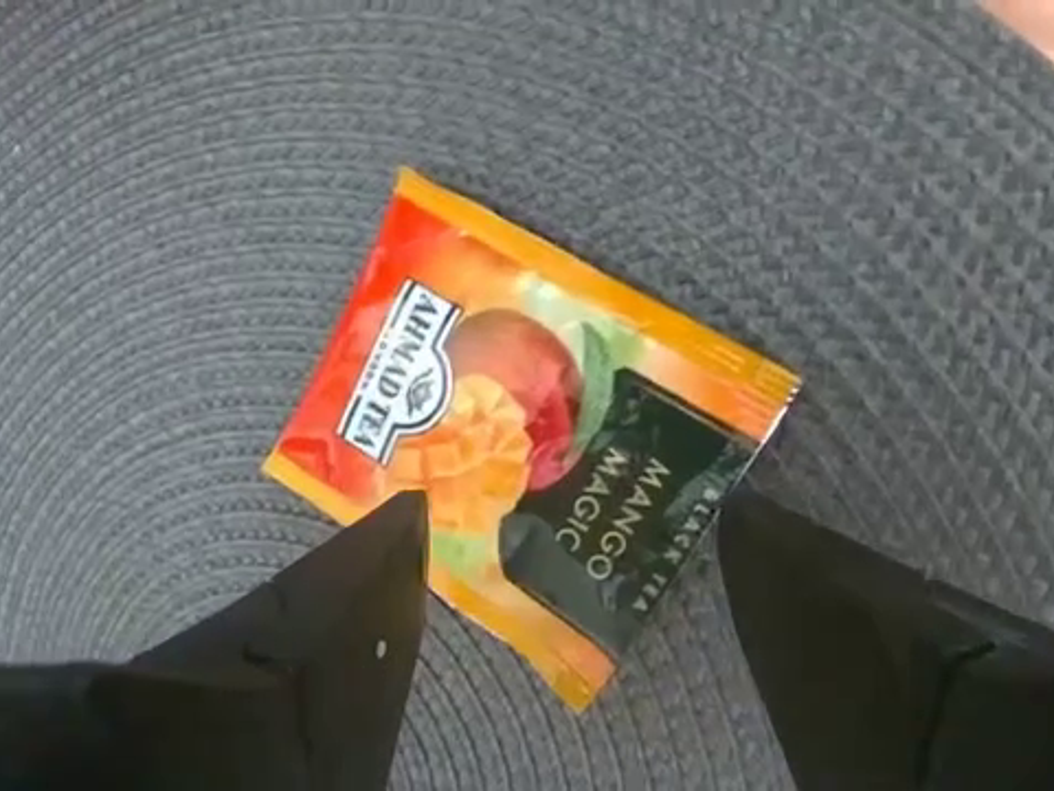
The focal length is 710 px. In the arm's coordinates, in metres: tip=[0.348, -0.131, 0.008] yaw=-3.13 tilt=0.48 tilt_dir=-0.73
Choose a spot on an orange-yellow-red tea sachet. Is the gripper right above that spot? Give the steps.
Orange-yellow-red tea sachet: at (523, 394)
Going straight down, the gripper lands at: (597, 510)
Gap right in the picture ≈ -0.013 m
Gap up in the picture ≈ 0.019 m
Picture right, in the arm's axes = (cos(yaw), sin(yaw)) = (cos(-3.13), sin(-3.13)) = (-1.000, -0.012)
Picture up, in the arm's axes = (-sin(yaw), cos(yaw)) = (0.012, -1.000)
Move = gap right × picture right + gap up × picture up = -0.013 × (-1.000, -0.012) + 0.019 × (0.012, -1.000) = (0.013, -0.019) m
Goal = tip + move = (0.348, -0.131) + (0.013, -0.019) = (0.361, -0.150) m
Distance to move = √(0.013² + (-0.019)²) = 0.023 m
Lined up (within 0.02 m)? 0.023 ≥ 0.02, so no
